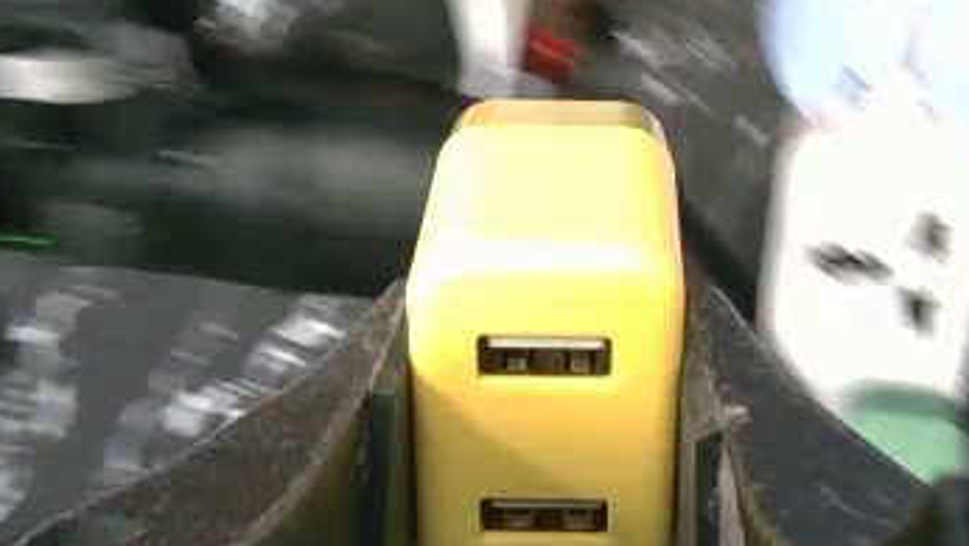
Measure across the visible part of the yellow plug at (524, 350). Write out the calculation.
True size ≈ 2.6 cm
Opposite edges: (410, 350), (681, 350)
Size in the image = 681 - 410 = 271 px
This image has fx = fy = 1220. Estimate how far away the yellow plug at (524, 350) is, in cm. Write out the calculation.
Distance = focal length · true size / size in the image = 1220 · 2.6 / 271 = 11.7 cm
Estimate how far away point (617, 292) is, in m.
0.113
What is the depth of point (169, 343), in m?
0.528
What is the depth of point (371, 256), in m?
0.270
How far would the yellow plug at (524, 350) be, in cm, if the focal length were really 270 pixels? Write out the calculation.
Distance = focal length · true size / size in the image = 270 · 2.6 / 271 = 2.6 cm
